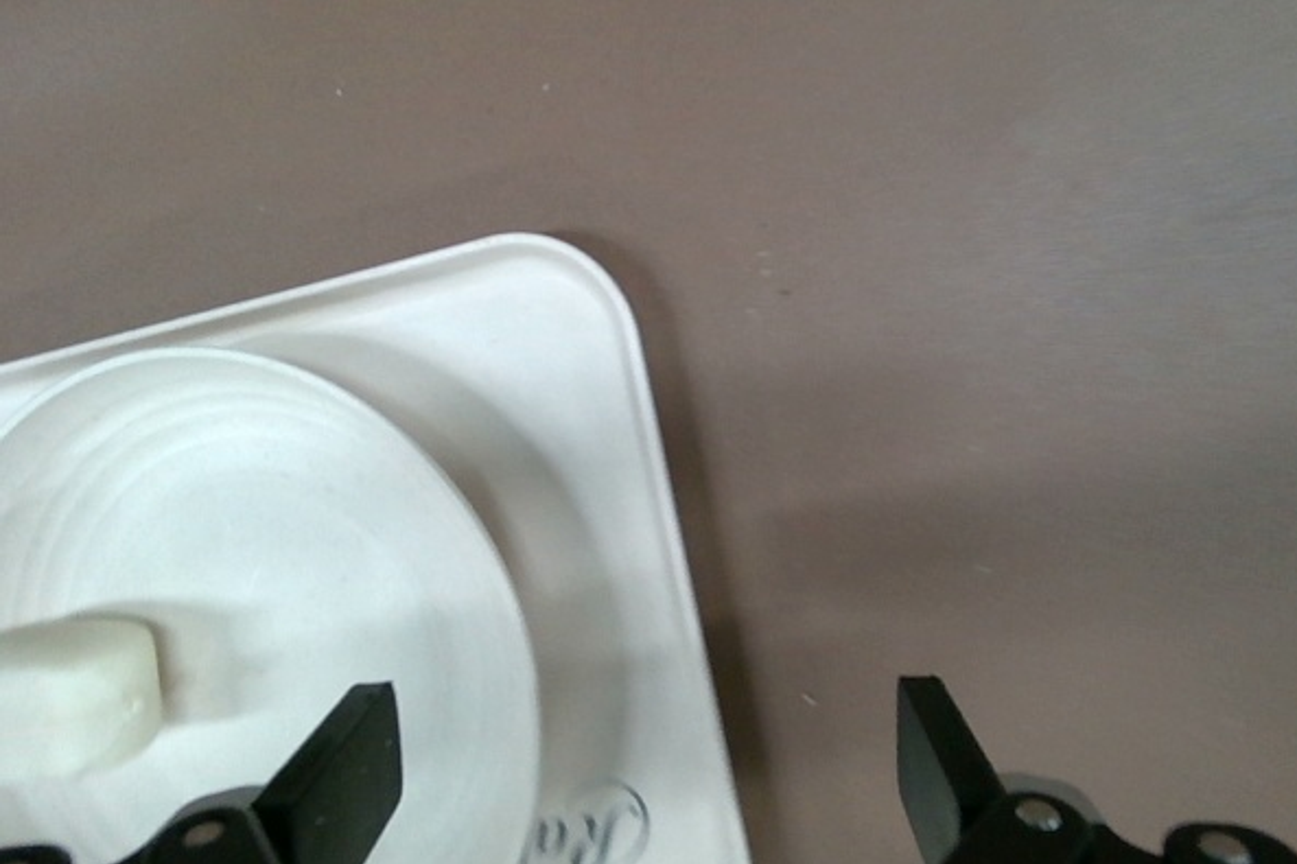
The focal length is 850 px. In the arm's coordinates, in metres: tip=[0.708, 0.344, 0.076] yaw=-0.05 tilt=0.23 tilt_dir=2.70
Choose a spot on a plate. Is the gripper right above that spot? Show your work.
Plate: pixel (215, 497)
Spot straight below the gripper: (720, 592)
Offset right in the image ≈ -0.156 m
Offset up in the image ≈ 0.024 m
Image right, in the arm's axes = (cos(yaw), sin(yaw)) = (cos(-0.05), sin(-0.05)) = (0.999, -0.050)
Image up, in the arm's axes = (-sin(yaw), cos(yaw)) = (0.050, 0.999)
Move = offset right * image right + offset up * image up = -0.156 * (0.999, -0.050) + 0.024 * (0.050, 0.999) = (-0.155, 0.032) m
Goal = tip + move = (0.708, 0.344) + (-0.155, 0.032) = (0.553, 0.376) m
Distance to move = sqrt((-0.155)^2 + 0.032^2) = 0.158 m
Lined up (within 0.02 m)? 0.158 >= 0.02, so no
